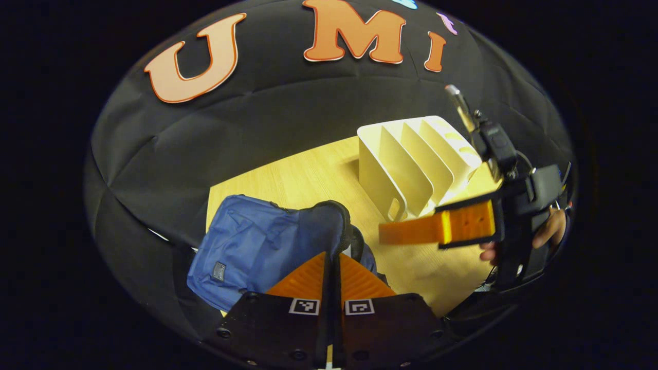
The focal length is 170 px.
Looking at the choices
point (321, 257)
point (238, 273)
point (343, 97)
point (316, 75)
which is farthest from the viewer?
point (343, 97)

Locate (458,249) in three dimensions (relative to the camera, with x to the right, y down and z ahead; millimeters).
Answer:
(389, 206, 340)

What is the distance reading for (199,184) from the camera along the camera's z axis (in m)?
0.521

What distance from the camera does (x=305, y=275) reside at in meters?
0.100

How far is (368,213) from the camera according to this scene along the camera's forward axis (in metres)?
0.462

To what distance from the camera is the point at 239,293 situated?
221 millimetres

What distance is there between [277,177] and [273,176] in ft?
0.068

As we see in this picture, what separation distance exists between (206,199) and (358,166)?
2.107 feet

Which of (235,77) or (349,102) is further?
(349,102)

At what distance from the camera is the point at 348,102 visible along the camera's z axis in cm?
52.9

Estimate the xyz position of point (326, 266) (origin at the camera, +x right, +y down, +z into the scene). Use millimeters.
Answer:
(-1, 68, 113)

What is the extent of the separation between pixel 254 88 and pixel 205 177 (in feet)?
1.395

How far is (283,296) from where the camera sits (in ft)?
0.226

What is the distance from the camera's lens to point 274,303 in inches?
2.41

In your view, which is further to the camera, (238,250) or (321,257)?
(238,250)

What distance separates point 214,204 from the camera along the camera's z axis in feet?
1.706

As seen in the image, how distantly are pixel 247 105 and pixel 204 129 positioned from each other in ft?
0.537

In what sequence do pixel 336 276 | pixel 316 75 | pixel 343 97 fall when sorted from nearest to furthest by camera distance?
pixel 336 276 → pixel 316 75 → pixel 343 97

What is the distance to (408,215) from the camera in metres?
0.434

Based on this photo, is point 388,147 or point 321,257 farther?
point 388,147

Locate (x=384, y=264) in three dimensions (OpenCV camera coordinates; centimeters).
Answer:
(14.2, 21.8, 35.7)

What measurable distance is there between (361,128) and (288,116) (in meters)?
0.254

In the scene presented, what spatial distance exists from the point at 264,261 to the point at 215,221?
158 mm
